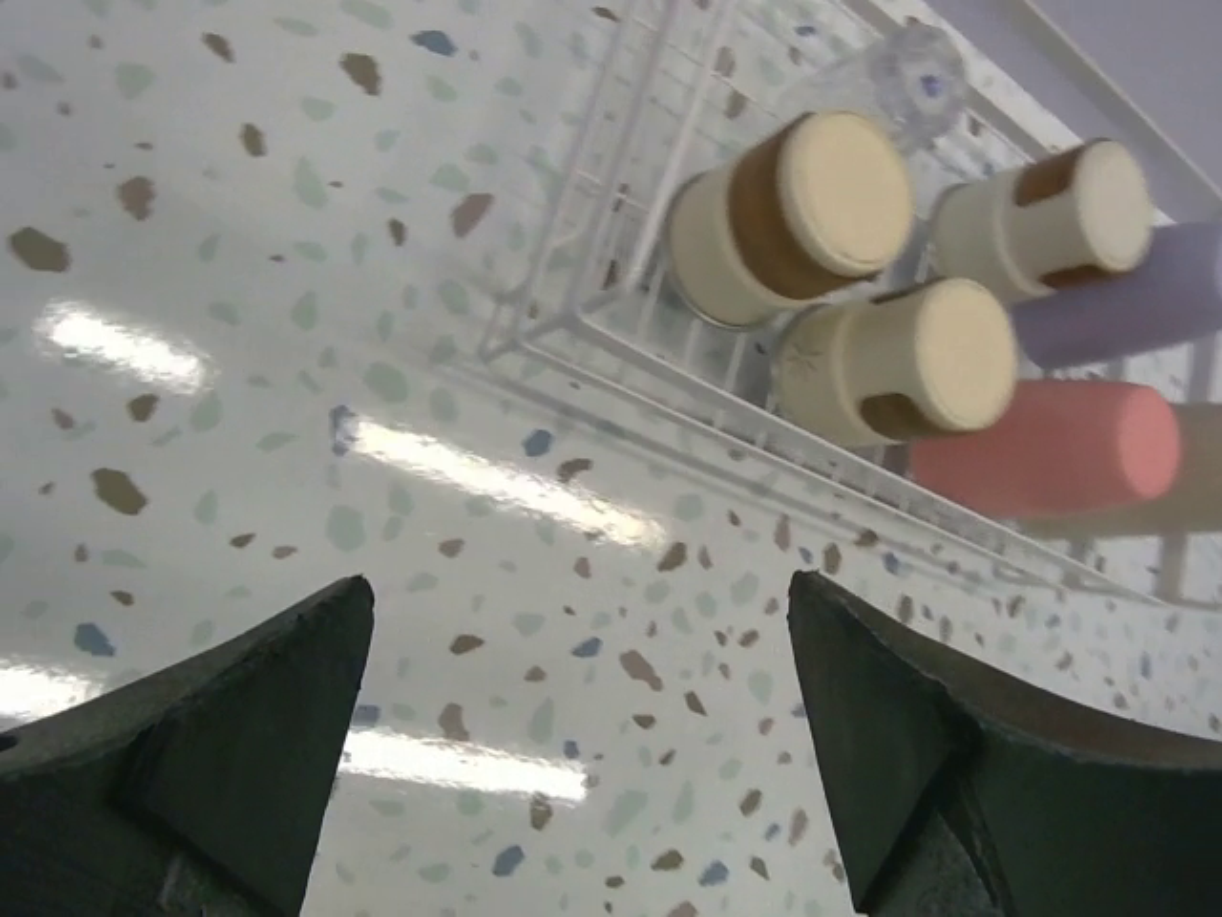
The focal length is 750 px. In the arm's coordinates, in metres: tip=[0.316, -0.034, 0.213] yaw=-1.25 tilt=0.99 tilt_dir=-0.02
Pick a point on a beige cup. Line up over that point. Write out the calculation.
Beige cup: pixel (804, 218)
Going straight down, the gripper lands at: (392, 545)
Gap right in the image: about 0.120 m
Gap up in the image: about 0.123 m
Image right, in the arm's axes = (cos(yaw), sin(yaw)) = (cos(-1.25), sin(-1.25)) = (0.315, -0.949)
Image up, in the arm's axes = (-sin(yaw), cos(yaw)) = (0.949, 0.315)
Move = gap right * image right + gap up * image up = 0.120 * (0.315, -0.949) + 0.123 * (0.949, 0.315) = (0.155, -0.075) m
Goal = tip + move = (0.316, -0.034) + (0.155, -0.075) = (0.471, -0.109) m
Length of the move = sqrt(0.155^2 + (-0.075)^2) = 0.172 m
Lined up to begin with (within 0.02 m)? 0.172 >= 0.02, so no
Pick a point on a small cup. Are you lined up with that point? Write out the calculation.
Small cup: pixel (1062, 220)
Going straight down, the gripper lands at: (392, 545)
Gap right in the image: about 0.293 m
Gap up in the image: about 0.159 m
Image right, in the arm's axes = (cos(yaw), sin(yaw)) = (cos(-1.25), sin(-1.25)) = (0.315, -0.949)
Image up, in the arm's axes = (-sin(yaw), cos(yaw)) = (0.949, 0.315)
Move = gap right * image right + gap up * image up = 0.293 * (0.315, -0.949) + 0.159 * (0.949, 0.315) = (0.243, -0.228) m
Goal = tip + move = (0.316, -0.034) + (0.243, -0.228) = (0.559, -0.262) m
Length of the move = sqrt(0.243^2 + (-0.228)^2) = 0.333 m
Lined up (within 0.02 m)? 0.333 >= 0.02, so no
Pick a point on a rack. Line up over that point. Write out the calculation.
Rack: pixel (684, 123)
Going straight down, the gripper lands at: (392, 545)
Gap right in the image: about 0.060 m
Gap up in the image: about 0.138 m
Image right, in the arm's axes = (cos(yaw), sin(yaw)) = (cos(-1.25), sin(-1.25)) = (0.315, -0.949)
Image up, in the arm's axes = (-sin(yaw), cos(yaw)) = (0.949, 0.315)
Move = gap right * image right + gap up * image up = 0.060 * (0.315, -0.949) + 0.138 * (0.949, 0.315) = (0.150, -0.013) m
Goal = tip + move = (0.316, -0.034) + (0.150, -0.013) = (0.466, -0.047) m
Length of the move = sqrt(0.150^2 + (-0.013)^2) = 0.151 m
Lined up to begin with (within 0.02 m)? 0.151 >= 0.02, so no
